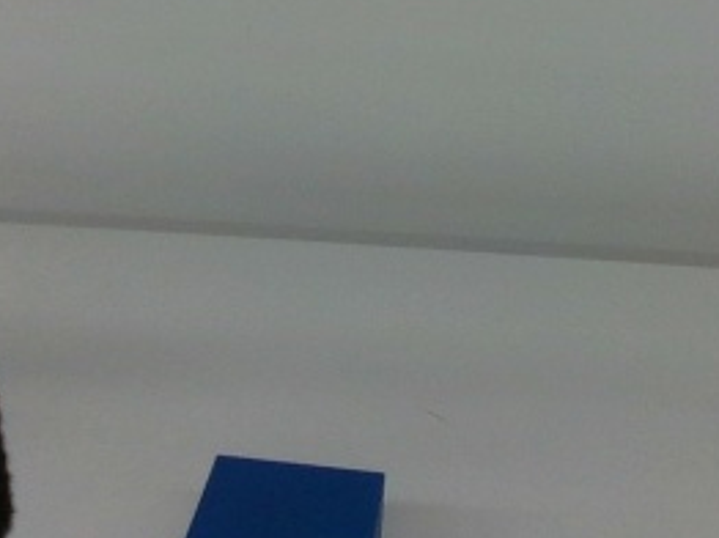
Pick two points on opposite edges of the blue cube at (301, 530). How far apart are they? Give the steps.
Actual span ~ 5.7 cm
Edges: (191, 523), (380, 536)
Apparent span = sqrt((380 - 191)**2 + (536 - 523)**2) = 189 px
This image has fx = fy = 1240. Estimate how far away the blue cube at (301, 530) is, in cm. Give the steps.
Depth = focal length * actual span / apparent span = 1240 * 5.7 / 189 = 37.4 cm
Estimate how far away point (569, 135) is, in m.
0.64
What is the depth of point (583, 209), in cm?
65.6
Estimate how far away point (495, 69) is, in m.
0.63
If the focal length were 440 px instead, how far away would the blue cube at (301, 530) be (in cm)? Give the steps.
Depth = focal length * actual span / apparent span = 440 * 5.7 / 189 = 13.3 cm
